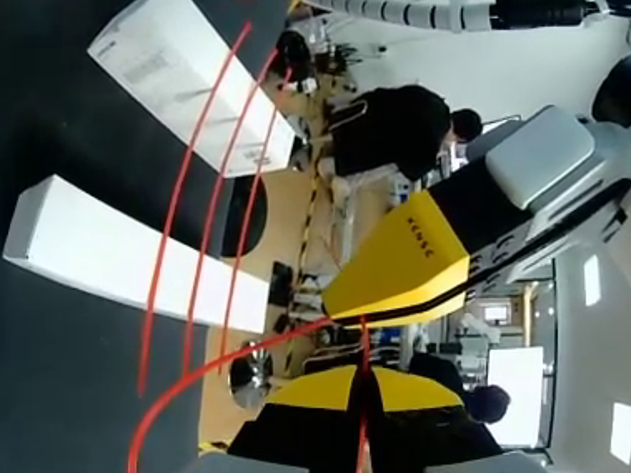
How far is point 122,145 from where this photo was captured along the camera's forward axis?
345 mm

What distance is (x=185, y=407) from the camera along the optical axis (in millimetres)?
405

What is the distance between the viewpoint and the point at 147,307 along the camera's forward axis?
261 millimetres

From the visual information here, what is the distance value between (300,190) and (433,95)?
3.370 ft

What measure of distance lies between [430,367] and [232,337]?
923mm

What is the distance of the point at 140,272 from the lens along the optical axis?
25.8 cm

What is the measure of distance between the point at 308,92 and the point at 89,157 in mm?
2210

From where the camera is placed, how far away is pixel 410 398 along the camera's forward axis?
0.082 meters

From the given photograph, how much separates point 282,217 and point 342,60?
143.8cm

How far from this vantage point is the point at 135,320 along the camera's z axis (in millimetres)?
358

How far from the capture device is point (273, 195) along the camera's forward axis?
1973mm

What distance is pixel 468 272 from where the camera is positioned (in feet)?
0.320

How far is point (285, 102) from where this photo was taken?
80.93 inches

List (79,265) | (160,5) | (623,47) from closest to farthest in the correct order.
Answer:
1. (79,265)
2. (160,5)
3. (623,47)

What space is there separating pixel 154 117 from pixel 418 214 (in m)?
0.391

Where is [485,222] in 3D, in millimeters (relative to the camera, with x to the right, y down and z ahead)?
(46, -4, 88)

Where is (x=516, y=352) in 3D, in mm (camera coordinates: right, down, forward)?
(1154, 705, 1737)

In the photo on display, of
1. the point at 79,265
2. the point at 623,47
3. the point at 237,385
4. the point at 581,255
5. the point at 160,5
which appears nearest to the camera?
the point at 79,265

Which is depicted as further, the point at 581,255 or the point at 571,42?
the point at 581,255

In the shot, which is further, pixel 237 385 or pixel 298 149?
pixel 298 149

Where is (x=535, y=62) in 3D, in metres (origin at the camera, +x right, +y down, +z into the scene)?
(1.847, -1.497, 2.305)

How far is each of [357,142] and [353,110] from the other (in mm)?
187
